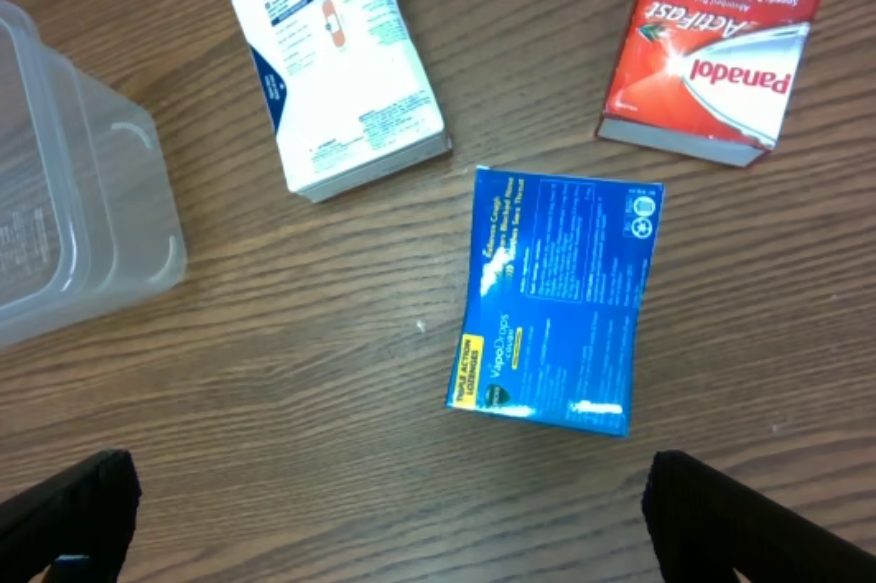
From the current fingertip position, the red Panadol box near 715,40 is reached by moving 5 in right, 3 in up and 7 in forward.
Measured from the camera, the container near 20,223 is 13 in away.
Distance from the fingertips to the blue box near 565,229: 7 in.
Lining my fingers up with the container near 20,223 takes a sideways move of 9 in left.
